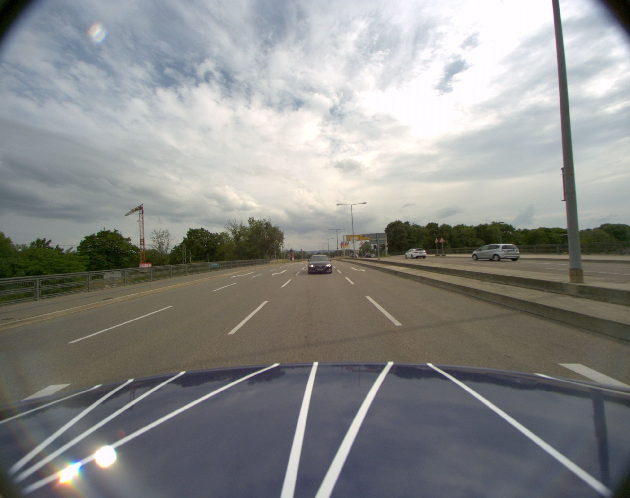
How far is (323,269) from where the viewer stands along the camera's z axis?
55.2 feet

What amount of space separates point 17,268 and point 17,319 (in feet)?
184

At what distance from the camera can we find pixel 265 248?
4799cm

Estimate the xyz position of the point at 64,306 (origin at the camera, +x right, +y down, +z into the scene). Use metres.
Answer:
(-9.67, 2.11, 8.51)

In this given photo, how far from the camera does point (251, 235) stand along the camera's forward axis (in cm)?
5378

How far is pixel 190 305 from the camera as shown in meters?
8.10

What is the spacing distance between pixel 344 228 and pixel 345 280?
6346 centimetres

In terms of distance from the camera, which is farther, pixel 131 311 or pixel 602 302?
pixel 131 311

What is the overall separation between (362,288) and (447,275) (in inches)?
168

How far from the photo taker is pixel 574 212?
18.0ft

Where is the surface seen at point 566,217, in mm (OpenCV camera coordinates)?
(6442, -860, 5685)

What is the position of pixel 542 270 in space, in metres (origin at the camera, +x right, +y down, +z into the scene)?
(12.17, 1.00, 11.92)

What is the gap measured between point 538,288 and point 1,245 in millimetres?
75437

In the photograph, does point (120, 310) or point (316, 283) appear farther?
point (316, 283)

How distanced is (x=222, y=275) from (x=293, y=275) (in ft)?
21.4

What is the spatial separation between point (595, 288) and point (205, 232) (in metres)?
80.1

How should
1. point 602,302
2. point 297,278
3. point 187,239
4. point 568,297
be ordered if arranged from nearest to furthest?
point 602,302
point 568,297
point 297,278
point 187,239

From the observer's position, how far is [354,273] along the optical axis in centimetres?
1687

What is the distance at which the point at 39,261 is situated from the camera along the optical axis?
43.5 metres

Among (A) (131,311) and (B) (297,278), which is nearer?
(A) (131,311)

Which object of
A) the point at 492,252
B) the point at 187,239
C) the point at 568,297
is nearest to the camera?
the point at 568,297

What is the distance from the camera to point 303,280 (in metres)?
13.4

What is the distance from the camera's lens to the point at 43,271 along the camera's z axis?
41540mm
